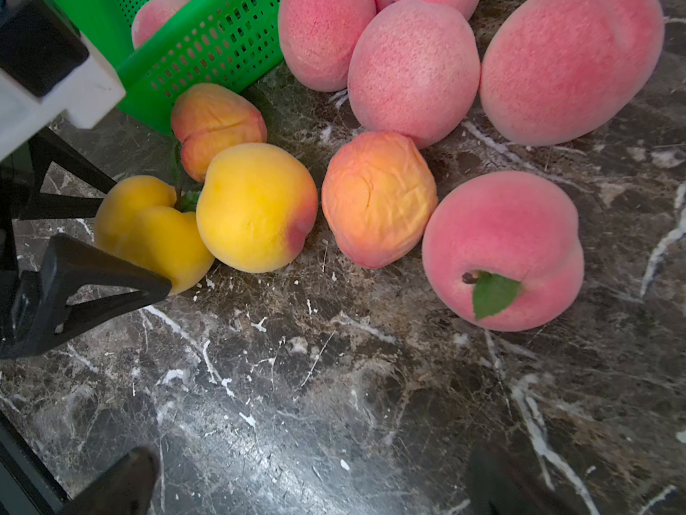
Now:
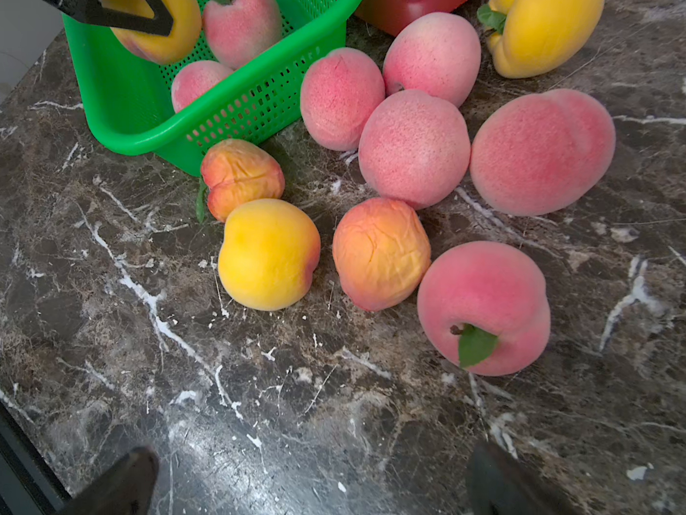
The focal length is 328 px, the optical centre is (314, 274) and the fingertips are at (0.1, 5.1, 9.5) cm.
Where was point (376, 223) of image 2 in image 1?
[369, 160]
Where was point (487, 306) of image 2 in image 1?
[507, 246]
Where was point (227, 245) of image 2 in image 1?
[204, 197]
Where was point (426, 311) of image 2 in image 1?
[433, 260]
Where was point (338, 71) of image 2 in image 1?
out of view
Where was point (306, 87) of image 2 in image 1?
[283, 11]
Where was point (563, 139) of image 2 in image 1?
[598, 33]
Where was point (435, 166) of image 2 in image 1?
[438, 88]
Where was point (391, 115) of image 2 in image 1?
[383, 30]
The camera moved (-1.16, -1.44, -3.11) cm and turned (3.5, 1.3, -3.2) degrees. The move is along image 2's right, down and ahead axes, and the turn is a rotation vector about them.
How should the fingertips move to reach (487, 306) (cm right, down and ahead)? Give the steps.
In image 1: (507, 246)
Lens distortion: small, but non-square pixels can throw off triangulation
Depth by eye ≈ 18.2 cm
Right of the camera = (x − centre x) × depth ÷ focal length = (487 − 314) × 18.2 ÷ 328 = 9.6 cm
Down from the camera = (y − centre y) × depth ÷ focal length = (306 − 274) × 18.2 ÷ 328 = 1.8 cm
From the fingertips = (right, down, depth) − fingertips = (9.6, 1.8, 18.2) − (0.1, 5.1, 9.5) = (9.5, -3.3, 8.7) cm
Between the fingers? no
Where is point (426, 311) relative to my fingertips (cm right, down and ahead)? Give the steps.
In image 1: (433, 260)
Lens distortion: small, but non-square pixels can throw off triangulation
Depth by eye ≈ 20.9 cm
Right of the camera ≈ 7.1 cm
Down from the camera ≈ 2.2 cm
From the fingertips = (right, down, depth) − fingertips = (7.1, 2.2, 20.9) − (0.1, 5.1, 9.5) = (7.0, -2.9, 11.4) cm
Between the fingers? no
